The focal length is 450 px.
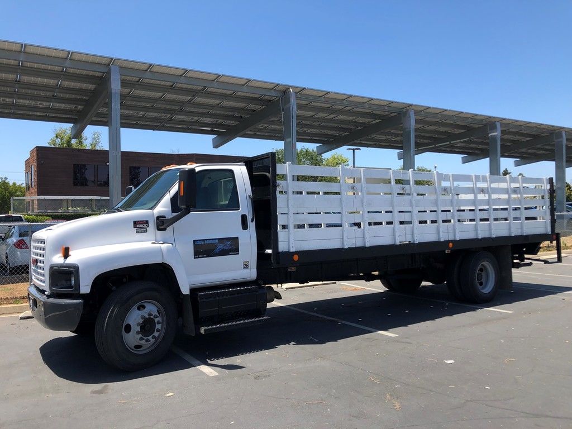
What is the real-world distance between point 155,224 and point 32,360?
254 cm

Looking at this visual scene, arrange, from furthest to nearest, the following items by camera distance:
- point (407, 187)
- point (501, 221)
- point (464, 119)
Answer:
point (464, 119) > point (501, 221) > point (407, 187)

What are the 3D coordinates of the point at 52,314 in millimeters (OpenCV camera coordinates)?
(-2728, 1170, 5254)

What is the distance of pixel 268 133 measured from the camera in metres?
21.9

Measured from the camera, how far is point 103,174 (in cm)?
4131

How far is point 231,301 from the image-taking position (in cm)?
617

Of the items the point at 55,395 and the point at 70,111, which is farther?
the point at 70,111

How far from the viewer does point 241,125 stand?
64.6ft

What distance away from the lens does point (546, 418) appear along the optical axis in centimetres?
414

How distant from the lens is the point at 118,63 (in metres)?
13.4

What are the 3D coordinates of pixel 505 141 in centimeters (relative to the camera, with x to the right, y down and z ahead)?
(1362, -455, 2789)

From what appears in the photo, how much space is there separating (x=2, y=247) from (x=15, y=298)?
3.63m

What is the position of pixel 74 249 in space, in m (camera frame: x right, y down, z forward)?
(-2.55, 0.42, 5.42)

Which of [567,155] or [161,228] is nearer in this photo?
[161,228]

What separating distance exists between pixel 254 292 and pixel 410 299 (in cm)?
508

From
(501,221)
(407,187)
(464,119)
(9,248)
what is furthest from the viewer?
(464,119)

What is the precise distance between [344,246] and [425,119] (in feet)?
50.6

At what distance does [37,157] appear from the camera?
3844cm

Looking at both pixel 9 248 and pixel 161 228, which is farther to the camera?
pixel 9 248

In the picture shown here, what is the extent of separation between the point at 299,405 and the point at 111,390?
82.8 inches

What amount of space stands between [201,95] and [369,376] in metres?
13.1

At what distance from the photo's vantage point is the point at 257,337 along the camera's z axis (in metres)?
7.03

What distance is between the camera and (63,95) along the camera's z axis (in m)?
15.7
